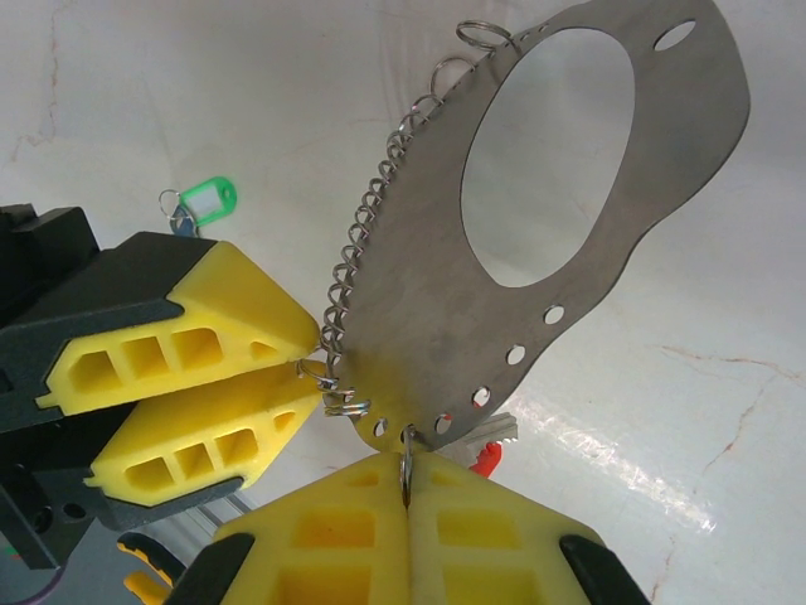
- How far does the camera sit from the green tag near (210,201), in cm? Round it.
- 29 centimetres
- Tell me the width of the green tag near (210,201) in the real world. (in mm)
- 24 millimetres
